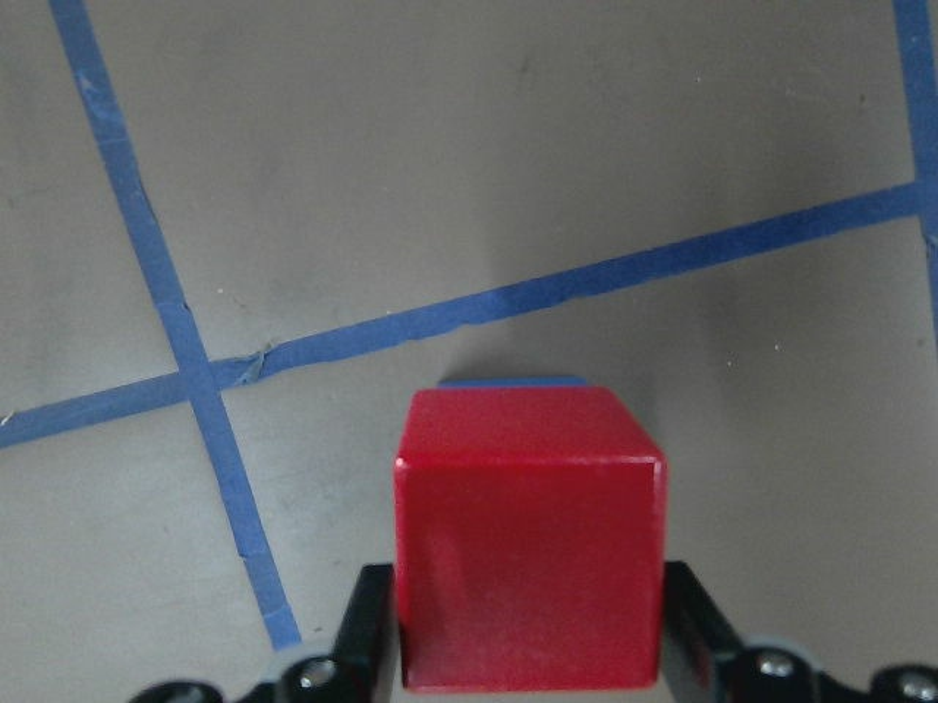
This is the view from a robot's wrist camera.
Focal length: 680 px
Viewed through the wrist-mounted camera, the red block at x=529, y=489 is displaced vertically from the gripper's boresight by 3.6 centimetres up.
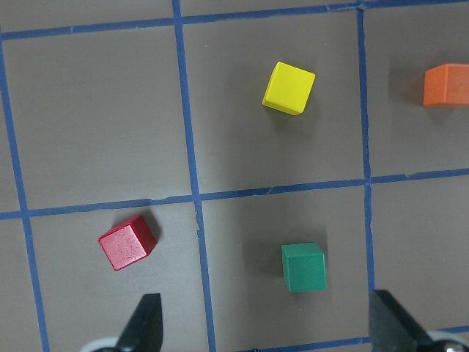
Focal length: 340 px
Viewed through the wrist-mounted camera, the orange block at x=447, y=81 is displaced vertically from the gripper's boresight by 14.9 centimetres up.
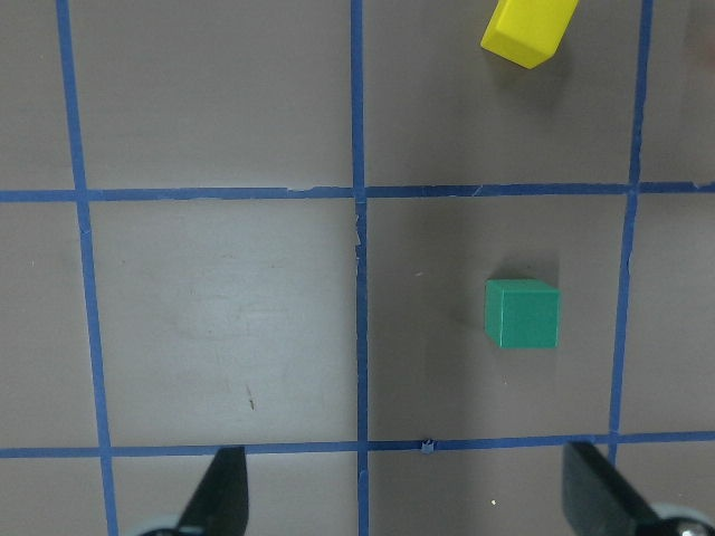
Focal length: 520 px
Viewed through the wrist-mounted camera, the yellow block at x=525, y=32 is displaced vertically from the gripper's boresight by 20.9 centimetres up.
